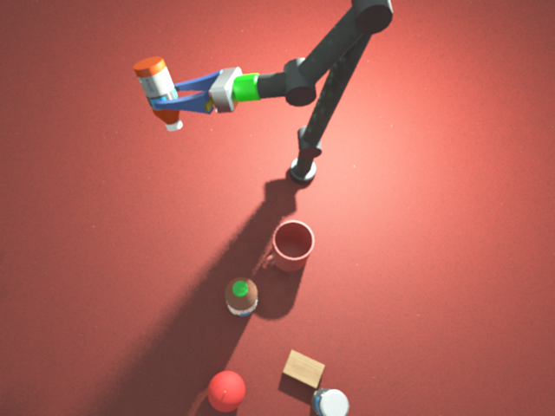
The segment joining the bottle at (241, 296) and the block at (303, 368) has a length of 223 millimeters.
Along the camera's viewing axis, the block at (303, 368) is 861 millimeters out.
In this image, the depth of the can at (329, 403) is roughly 740 millimeters.
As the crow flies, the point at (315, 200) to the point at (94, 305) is 583 millimeters.
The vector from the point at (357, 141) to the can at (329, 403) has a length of 682 millimeters.
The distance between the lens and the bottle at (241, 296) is 794 millimeters.
